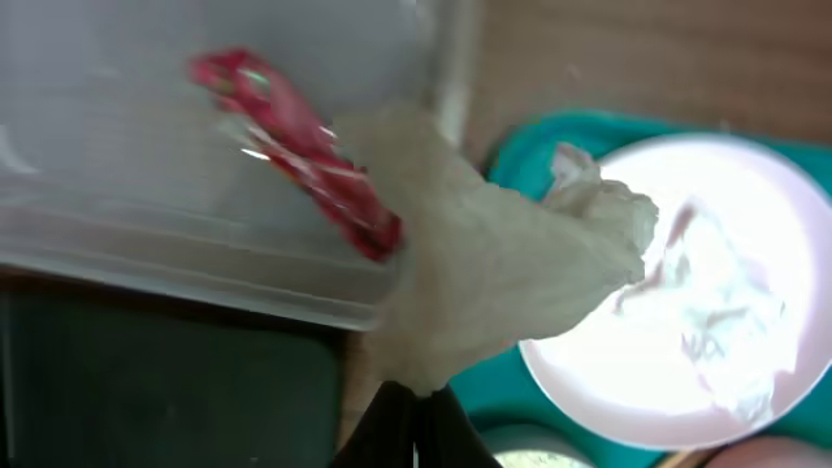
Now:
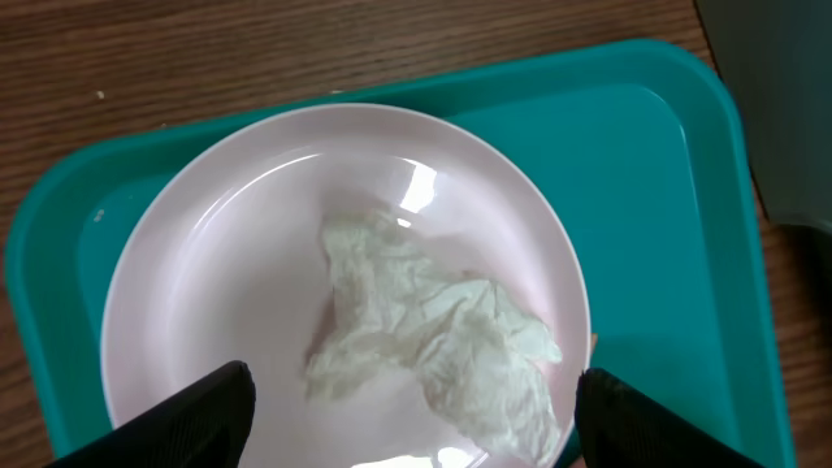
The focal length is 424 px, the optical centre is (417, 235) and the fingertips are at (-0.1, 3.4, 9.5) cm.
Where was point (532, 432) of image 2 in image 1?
[752, 404]
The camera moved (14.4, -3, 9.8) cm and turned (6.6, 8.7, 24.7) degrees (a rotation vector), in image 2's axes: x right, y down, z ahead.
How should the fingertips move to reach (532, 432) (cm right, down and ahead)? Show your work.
In image 1: (752, 404)
Lens distortion: small
Corrected for the turn = (752, 404) rotated by (-6.6, -8.7, -24.7) degrees = (712, 306)
Parallax in x = 712 - 532 = 180 px
Pixels from centre = 712 - 417 = 295 px
Depth = (focal length · move right - pixels from centre · move ahead) / parallax = (424 · 14.4 - 295 · 9.8) / 180 = (6105.6 - 2891) / 180 = 3214.6 / 180 = 17.9 cm
Right of the camera = (x - centre x) · depth / focal length = (532 - 417) · 17.9 / 424 = 4.9 cm
Down from the camera = (y - centre y) · depth / focal length = (432 - 235) · 17.9 / 424 = 8.3 cm
Offset = (right, down, depth) - fingertips = (4.9, 8.3, 17.9) - (-0.1, 3.4, 9.5) = (5.0, 4.9, 8.4) cm
Would the fingertips close on that exact spot? no
